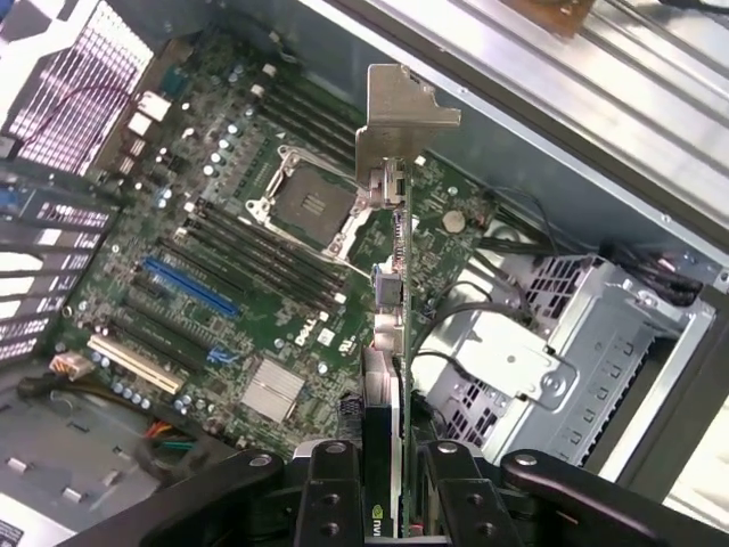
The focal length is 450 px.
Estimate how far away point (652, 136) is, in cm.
42.5
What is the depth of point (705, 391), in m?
0.258
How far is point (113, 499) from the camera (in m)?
0.291
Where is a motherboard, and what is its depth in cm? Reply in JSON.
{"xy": [221, 308], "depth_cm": 38.5}
